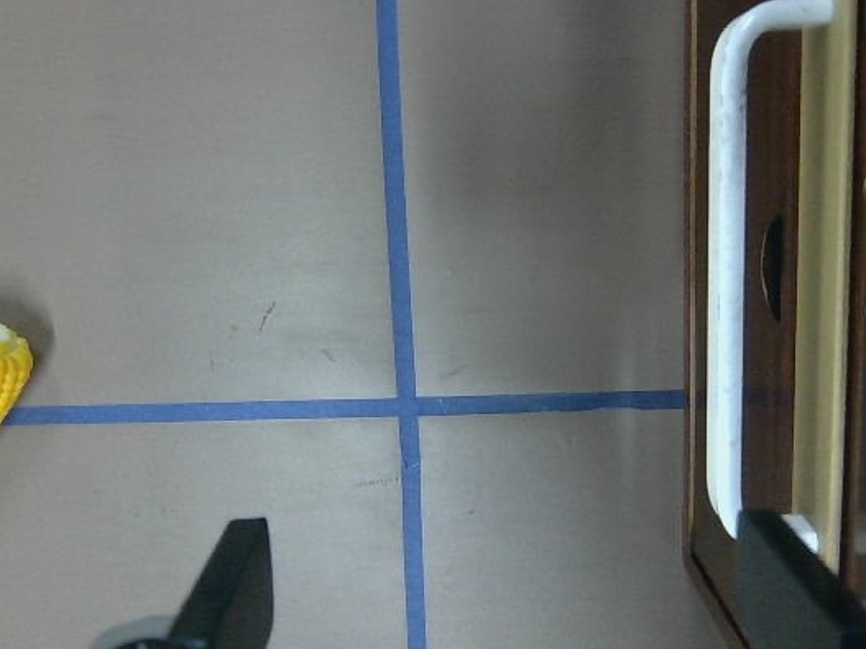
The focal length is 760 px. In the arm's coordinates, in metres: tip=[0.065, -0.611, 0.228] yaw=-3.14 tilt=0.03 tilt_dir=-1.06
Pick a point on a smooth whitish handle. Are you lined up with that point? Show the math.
Smooth whitish handle: at (786, 12)
Going straight down, the gripper lands at: (473, 332)
Gap right in the image ≈ 0.085 m
Gap up in the image ≈ 0.119 m
Image right, in the arm's axes = (cos(yaw), sin(yaw)) = (cos(-3.14), sin(-3.14)) = (-1.000, -0.002)
Image up, in the arm's axes = (-sin(yaw), cos(yaw)) = (0.002, -1.000)
Move = gap right * image right + gap up * image up = 0.085 * (-1.000, -0.002) + 0.119 * (0.002, -1.000) = (-0.085, -0.119) m
New position = tip + move = (0.065, -0.611) + (-0.085, -0.119) = (-0.020, -0.730) m
Distance to move = sqrt((-0.085)^2 + (-0.119)^2) = 0.146 m
Lined up (within 0.02 m)? 0.146 >= 0.02, so no
